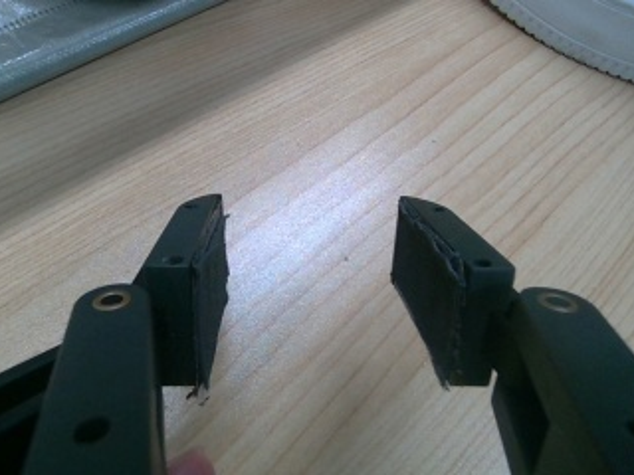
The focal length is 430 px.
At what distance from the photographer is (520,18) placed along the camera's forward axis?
206 millimetres

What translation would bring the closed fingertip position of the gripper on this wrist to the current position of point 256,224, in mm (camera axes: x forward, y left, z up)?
(31, 16, 0)

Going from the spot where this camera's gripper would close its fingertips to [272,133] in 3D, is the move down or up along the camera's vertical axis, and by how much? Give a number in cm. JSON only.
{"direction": "up", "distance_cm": 3.3}

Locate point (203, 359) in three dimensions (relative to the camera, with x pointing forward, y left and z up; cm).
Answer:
(8.0, 2.2, -2.3)

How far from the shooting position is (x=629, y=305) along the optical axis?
0.155m

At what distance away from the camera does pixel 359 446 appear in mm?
117

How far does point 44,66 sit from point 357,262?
12.6 cm

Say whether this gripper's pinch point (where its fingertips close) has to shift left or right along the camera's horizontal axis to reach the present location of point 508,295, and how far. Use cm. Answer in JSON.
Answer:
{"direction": "right", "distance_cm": 3.8}

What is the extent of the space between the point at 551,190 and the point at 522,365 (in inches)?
4.67

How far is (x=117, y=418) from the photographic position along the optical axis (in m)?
0.049

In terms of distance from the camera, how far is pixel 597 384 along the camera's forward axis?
0.189 feet

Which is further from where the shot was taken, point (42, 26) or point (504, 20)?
point (504, 20)

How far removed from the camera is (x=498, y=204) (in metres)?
0.162

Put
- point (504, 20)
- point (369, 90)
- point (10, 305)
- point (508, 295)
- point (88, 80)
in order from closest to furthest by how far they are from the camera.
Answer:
point (508, 295) < point (10, 305) < point (88, 80) < point (369, 90) < point (504, 20)

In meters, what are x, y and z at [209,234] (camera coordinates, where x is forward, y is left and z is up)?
(0.089, 0.023, 0.001)

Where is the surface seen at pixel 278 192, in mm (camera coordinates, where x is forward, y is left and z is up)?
(145, 13, 15)

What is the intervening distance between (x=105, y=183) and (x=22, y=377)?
0.083 m

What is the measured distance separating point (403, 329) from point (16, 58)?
15.7 cm

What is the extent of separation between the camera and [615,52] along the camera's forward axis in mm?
197

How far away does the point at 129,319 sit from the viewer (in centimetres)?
6.6

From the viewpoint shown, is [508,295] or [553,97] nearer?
[508,295]

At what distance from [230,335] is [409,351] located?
0.175 feet

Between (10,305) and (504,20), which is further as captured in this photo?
(504,20)

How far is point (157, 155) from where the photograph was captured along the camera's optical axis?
14.2 centimetres

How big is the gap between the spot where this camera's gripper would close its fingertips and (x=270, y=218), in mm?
35

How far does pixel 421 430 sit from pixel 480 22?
18.2 cm

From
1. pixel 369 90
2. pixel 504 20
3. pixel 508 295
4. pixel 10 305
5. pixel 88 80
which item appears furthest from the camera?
pixel 504 20
